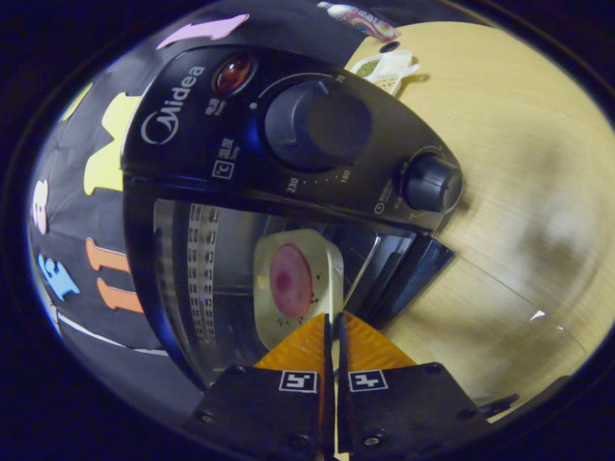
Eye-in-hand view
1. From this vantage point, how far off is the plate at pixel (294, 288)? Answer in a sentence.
The range from the camera to the plate at pixel (294, 288) is 7.6 inches.
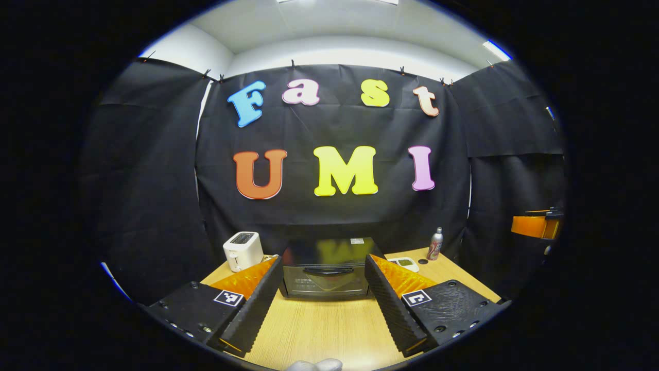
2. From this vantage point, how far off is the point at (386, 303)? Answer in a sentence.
The range from the camera to the point at (386, 303) is 3.0 inches.
